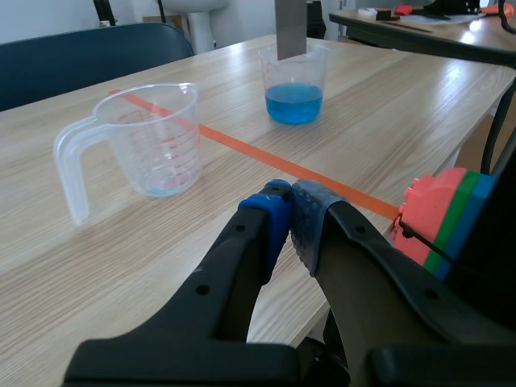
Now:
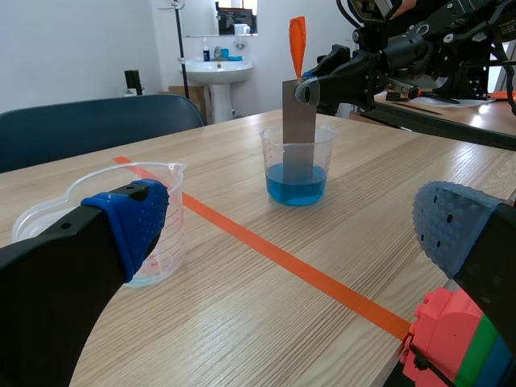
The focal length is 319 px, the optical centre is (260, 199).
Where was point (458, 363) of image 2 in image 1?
[436, 228]
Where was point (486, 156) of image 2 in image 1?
[472, 71]
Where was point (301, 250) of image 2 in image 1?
[304, 160]
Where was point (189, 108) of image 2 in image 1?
[177, 37]
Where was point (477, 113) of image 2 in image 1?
[468, 29]
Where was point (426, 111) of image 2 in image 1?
[416, 29]
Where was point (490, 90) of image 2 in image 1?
[482, 5]
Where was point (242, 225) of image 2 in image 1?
[248, 143]
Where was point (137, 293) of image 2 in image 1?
[165, 202]
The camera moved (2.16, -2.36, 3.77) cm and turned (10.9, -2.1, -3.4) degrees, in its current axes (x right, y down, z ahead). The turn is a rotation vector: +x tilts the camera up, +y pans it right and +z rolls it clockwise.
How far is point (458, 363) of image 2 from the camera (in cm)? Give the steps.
In image 1: (436, 228)
Lens distortion: small
Corrected for the turn = (436, 228) rotated by (-10.9, 2.1, 3.4) degrees = (455, 304)
Disparity in y = 304 - 363 = -59 px
Pixels from centre = 304 - 199 = 105 px
Depth = (focal length * move down - pixels from centre * move ahead) / disparity = (319 * (-2.36) - 105 * 3.77) / (-59) = (-752.84 - 395.85) / (-59) = -1148.69 / (-59) = 19.5 cm
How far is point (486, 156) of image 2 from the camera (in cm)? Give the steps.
In image 1: (472, 71)
Lens distortion: small
Corrected for the turn = (472, 71) rotated by (-10.9, 2.1, 3.4) degrees = (483, 147)
Disparity in y = 147 - 156 = -9 px, too small to triangulate
Estimated depth ≈ 55.4 cm
